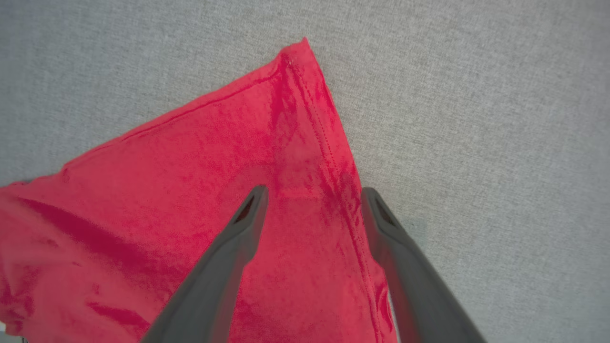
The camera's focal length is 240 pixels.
Operator: Range to the point at [443, 157]? I need it in cm. Round it. Just the number.
Robot: 15
Operator: Range to the point at [520, 125]? I need it in cm. Round it. Just the number.
Robot: 15
Operator: Range to the point at [382, 127]? I need it in cm. Round it. Just the number.
Robot: 15
